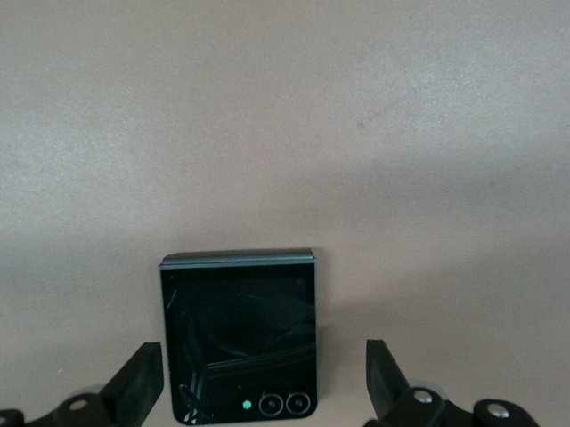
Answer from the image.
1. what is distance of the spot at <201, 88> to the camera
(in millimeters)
Somewhere near 161 mm.
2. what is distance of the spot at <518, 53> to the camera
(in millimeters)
Somewhere near 168 mm.
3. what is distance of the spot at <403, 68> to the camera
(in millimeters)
Somewhere near 165 mm.
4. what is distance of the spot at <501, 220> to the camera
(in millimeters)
Somewhere near 176 mm.
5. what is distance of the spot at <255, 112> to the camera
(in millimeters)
Somewhere near 164 mm.
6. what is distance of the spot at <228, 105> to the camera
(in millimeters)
Somewhere near 163 mm.
